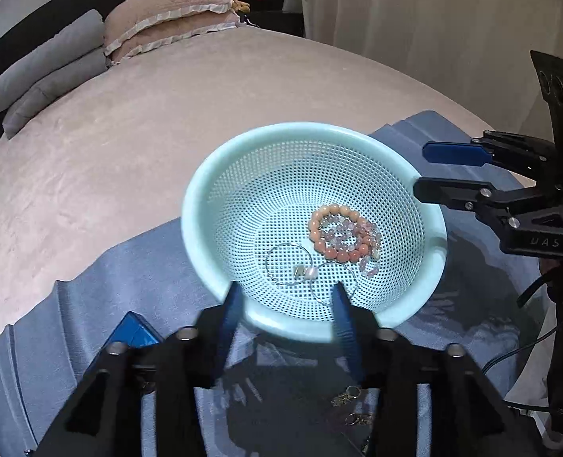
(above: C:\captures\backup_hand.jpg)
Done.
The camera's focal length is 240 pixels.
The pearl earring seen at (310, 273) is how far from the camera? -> roughly 21.9 cm
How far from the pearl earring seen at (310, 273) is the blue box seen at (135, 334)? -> roughly 16.4 cm
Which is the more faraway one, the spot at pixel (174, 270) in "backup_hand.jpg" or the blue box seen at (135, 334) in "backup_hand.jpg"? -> the spot at pixel (174, 270) in "backup_hand.jpg"
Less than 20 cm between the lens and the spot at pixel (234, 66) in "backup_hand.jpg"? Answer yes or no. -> no
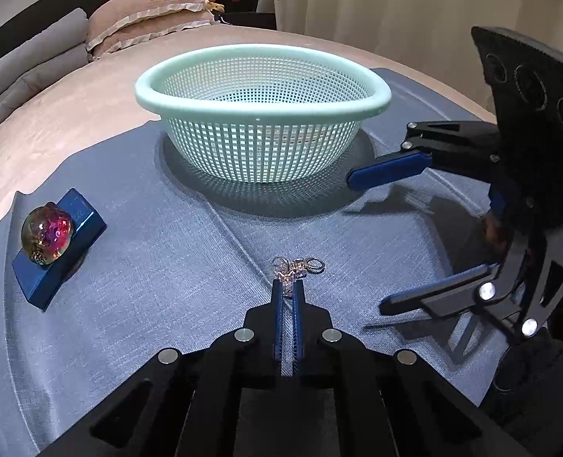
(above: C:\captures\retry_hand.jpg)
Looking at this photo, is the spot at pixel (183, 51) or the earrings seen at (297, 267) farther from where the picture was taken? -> the spot at pixel (183, 51)
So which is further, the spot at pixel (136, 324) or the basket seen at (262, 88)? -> the basket seen at (262, 88)
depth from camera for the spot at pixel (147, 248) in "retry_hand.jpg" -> roughly 14.1 cm
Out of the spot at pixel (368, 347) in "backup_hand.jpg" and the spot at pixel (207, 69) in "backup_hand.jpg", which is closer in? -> the spot at pixel (368, 347) in "backup_hand.jpg"
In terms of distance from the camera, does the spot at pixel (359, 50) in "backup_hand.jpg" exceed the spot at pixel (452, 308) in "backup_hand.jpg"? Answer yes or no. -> yes
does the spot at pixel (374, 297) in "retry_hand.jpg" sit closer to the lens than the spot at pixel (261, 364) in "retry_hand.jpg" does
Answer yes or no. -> no
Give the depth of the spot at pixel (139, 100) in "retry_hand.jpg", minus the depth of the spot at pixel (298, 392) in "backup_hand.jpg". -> -4.3 cm
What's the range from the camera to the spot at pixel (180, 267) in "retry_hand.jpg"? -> roughly 13.5 cm
